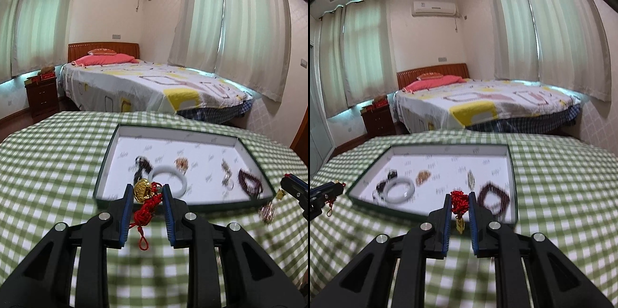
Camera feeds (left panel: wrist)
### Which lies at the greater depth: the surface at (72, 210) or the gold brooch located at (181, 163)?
The gold brooch located at (181, 163).

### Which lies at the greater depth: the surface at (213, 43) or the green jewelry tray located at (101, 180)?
The surface at (213, 43).

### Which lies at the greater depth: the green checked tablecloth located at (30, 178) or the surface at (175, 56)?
The surface at (175, 56).

